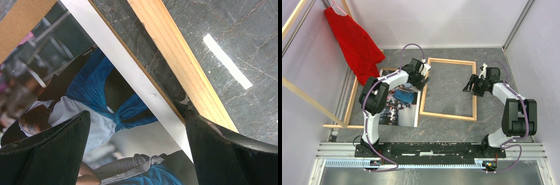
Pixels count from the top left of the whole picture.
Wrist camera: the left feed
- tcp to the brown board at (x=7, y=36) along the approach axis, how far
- Roughly 3.9 cm
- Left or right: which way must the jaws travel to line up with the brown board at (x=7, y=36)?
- Left
